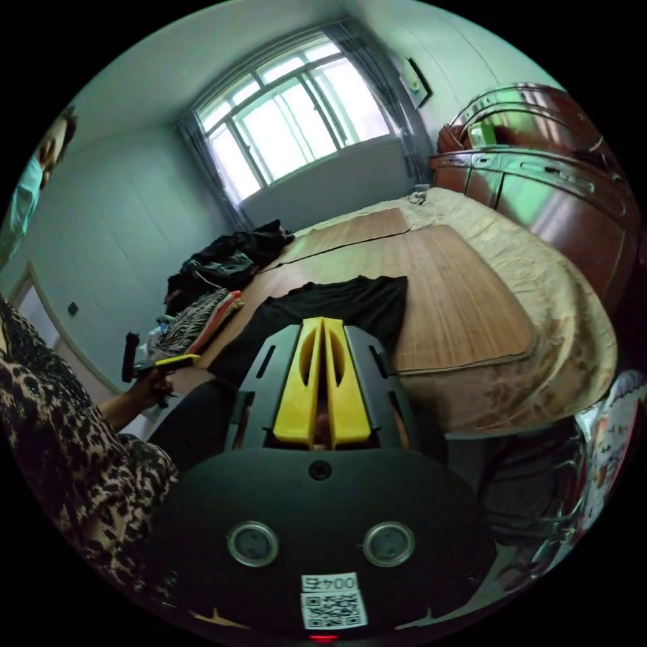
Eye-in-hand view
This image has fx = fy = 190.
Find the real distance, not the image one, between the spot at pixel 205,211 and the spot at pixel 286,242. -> 1.859 m.
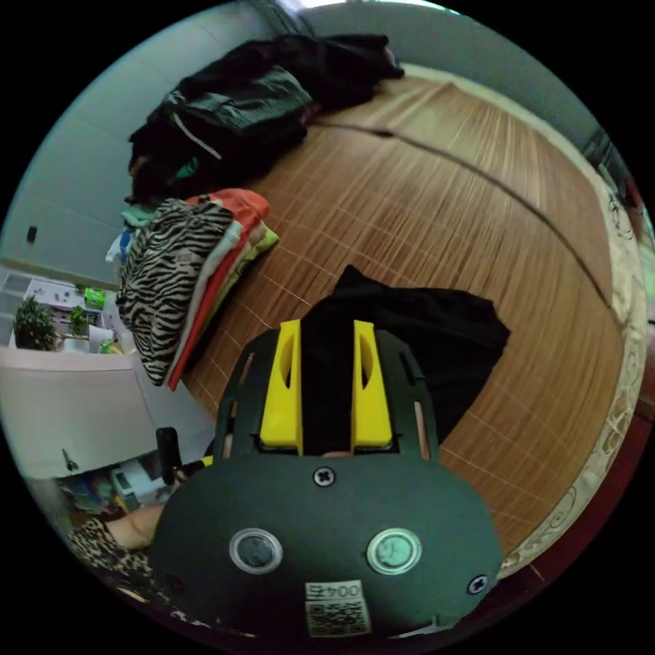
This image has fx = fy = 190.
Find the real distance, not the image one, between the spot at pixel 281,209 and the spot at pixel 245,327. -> 0.250 m.
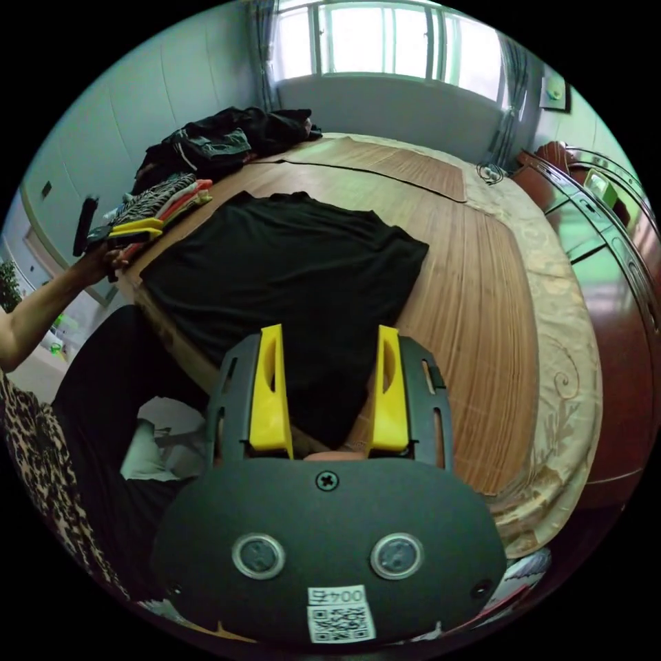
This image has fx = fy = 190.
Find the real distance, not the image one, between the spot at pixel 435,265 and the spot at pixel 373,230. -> 0.147 m.
